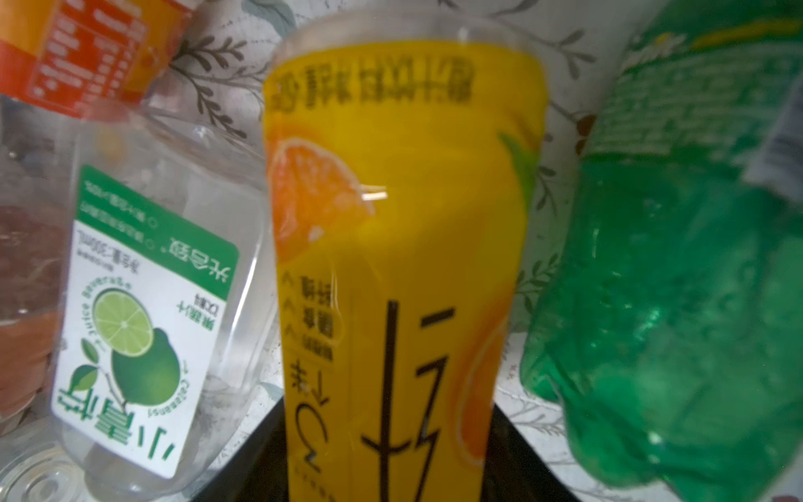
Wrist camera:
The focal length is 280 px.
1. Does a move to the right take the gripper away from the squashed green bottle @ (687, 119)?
No.
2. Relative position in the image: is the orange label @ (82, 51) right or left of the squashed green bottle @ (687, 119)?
Left.
